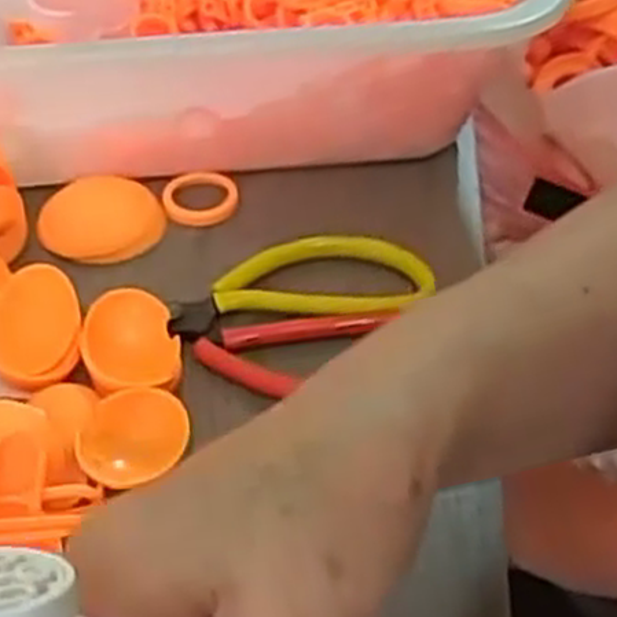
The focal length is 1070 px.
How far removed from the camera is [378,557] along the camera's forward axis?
22.0 cm

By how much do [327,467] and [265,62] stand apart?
9.81 inches

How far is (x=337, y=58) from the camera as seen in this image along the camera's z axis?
43.8 centimetres

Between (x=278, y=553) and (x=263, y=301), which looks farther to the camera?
(x=263, y=301)

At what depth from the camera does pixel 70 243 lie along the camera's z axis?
0.46 m

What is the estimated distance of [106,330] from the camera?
1.317 ft

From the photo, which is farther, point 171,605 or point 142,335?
point 142,335

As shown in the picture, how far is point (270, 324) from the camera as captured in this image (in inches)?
16.70

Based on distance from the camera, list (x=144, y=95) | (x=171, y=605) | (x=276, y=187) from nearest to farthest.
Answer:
(x=171, y=605) → (x=144, y=95) → (x=276, y=187)

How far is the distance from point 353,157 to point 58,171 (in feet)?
0.46

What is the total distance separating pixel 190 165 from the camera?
1.623 ft

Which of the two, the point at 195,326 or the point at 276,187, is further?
the point at 276,187

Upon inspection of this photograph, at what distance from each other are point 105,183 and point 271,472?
0.30 m

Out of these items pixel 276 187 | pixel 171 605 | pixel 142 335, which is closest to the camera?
pixel 171 605

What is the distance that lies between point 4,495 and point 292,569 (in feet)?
0.53

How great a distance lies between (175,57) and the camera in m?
0.42

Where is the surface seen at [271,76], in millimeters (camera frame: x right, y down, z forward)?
(-16, -97, 442)

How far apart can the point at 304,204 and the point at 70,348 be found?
0.518 feet

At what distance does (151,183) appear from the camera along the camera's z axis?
0.50 metres

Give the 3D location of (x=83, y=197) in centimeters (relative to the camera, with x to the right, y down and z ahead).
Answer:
(-10.4, -5.1, 48.4)

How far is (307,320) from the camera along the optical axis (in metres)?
0.43

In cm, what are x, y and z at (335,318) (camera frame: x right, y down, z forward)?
(1.0, 0.4, 42.6)

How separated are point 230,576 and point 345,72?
0.28 meters
